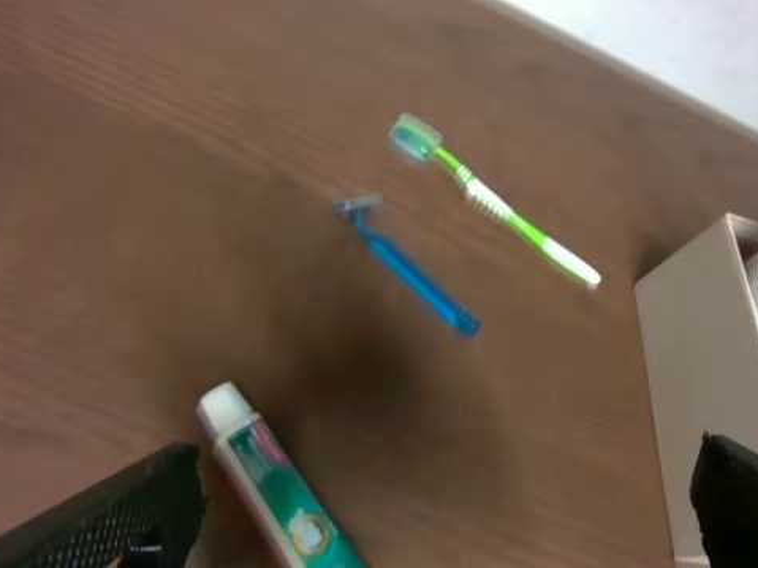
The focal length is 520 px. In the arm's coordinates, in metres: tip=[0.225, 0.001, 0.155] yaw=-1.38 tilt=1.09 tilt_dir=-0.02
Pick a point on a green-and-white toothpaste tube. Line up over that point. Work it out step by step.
Green-and-white toothpaste tube: pixel (309, 543)
Going straight down, the gripper lands at: (302, 555)
Error right in the image ≈ 0.002 m
Error up in the image ≈ 0.005 m
Image right, in the arm's axes = (cos(yaw), sin(yaw)) = (cos(-1.38), sin(-1.38)) = (0.190, -0.982)
Image up, in the arm's axes = (-sin(yaw), cos(yaw)) = (0.982, 0.190)
Move = error right · image right + error up · image up = 0.002 · (0.190, -0.982) + 0.005 · (0.982, 0.190) = (0.005, -0.001) m
Goal = tip + move = (0.225, 0.001) + (0.005, -0.001) = (0.230, 0.000) m
Length of the move = √(0.005² + (-0.001)²) = 0.005 m
Lined up before the move (within 0.02 m)? 0.005 < 0.02, so yes
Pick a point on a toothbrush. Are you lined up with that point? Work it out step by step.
Toothbrush: pixel (413, 138)
Going straight down, the gripper lands at: (302, 555)
Error right in the image ≈ 0.038 m
Error up in the image ≈ 0.273 m
Image right, in the arm's axes = (cos(yaw), sin(yaw)) = (cos(-1.38), sin(-1.38)) = (0.190, -0.982)
Image up, in the arm's axes = (-sin(yaw), cos(yaw)) = (0.982, 0.190)
Move = error right · image right + error up · image up = 0.038 · (0.190, -0.982) + 0.273 · (0.982, 0.190) = (0.275, 0.015) m
Goal = tip + move = (0.225, 0.001) + (0.275, 0.015) = (0.500, 0.016) m
Length of the move = √(0.275² + 0.015²) = 0.275 m
Lined up (within 0.02 m)? 0.275 ≥ 0.02, so no
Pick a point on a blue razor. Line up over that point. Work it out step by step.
Blue razor: pixel (355, 206)
Going straight down, the gripper lands at: (302, 555)
Error right in the image ≈ 0.004 m
Error up in the image ≈ 0.201 m
Image right, in the arm's axes = (cos(yaw), sin(yaw)) = (cos(-1.38), sin(-1.38)) = (0.190, -0.982)
Image up, in the arm's axes = (-sin(yaw), cos(yaw)) = (0.982, 0.190)
Move = error right · image right + error up · image up = 0.004 · (0.190, -0.982) + 0.201 · (0.982, 0.190) = (0.198, 0.034) m
Goal = tip + move = (0.225, 0.001) + (0.198, 0.034) = (0.423, 0.035) m
Length of the move = √(0.198² + 0.034²) = 0.201 m
Lined up before the move (within 0.02 m)? 0.201 ≥ 0.02, so no
